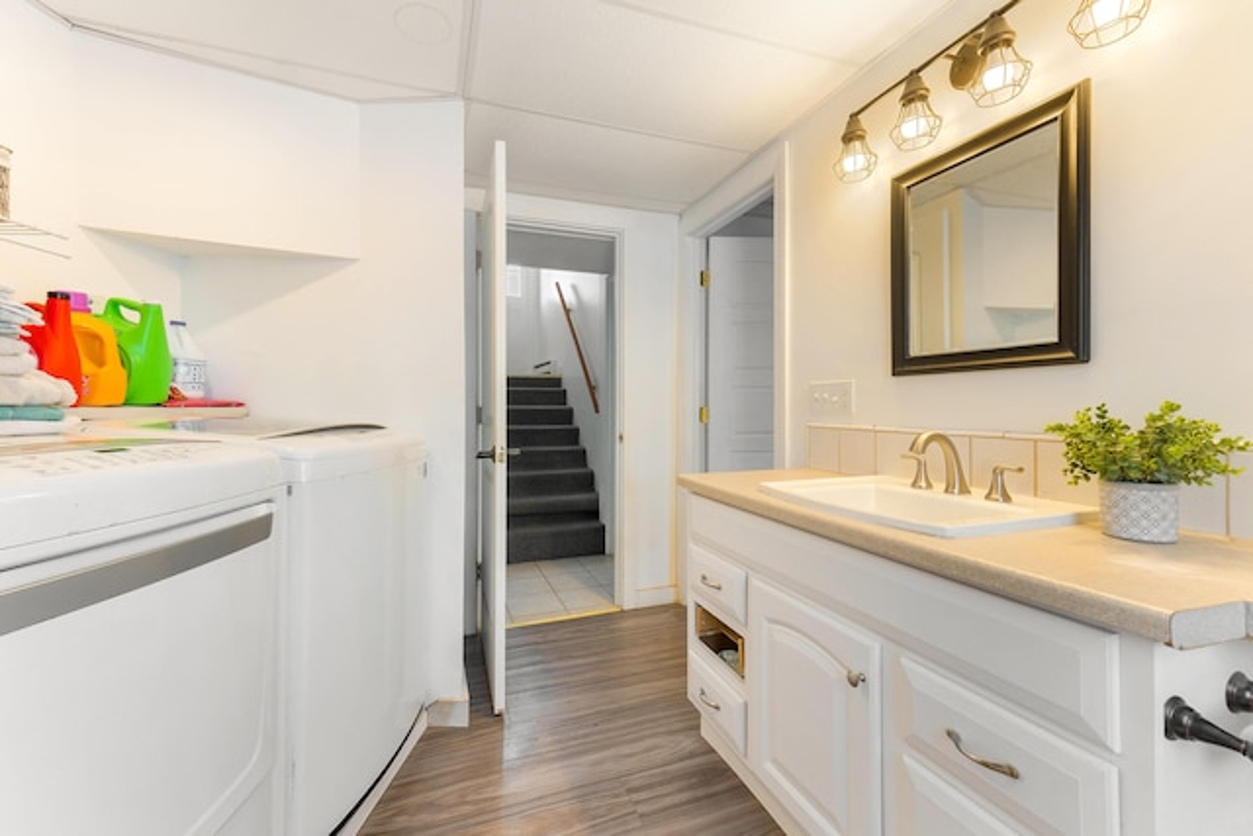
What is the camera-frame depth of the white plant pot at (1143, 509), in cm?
84.4
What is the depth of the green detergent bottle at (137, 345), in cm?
147.4
